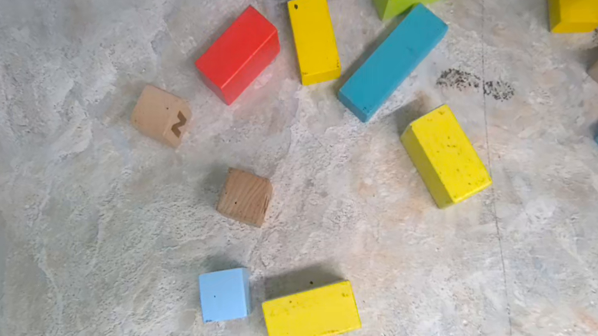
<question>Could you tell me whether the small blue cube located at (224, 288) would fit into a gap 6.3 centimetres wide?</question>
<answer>yes</answer>
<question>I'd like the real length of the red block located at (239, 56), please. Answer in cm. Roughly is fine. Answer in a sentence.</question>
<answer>I'd guess 6 centimetres.</answer>
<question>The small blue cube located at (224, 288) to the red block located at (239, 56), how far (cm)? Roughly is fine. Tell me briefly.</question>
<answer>roughly 15 centimetres</answer>
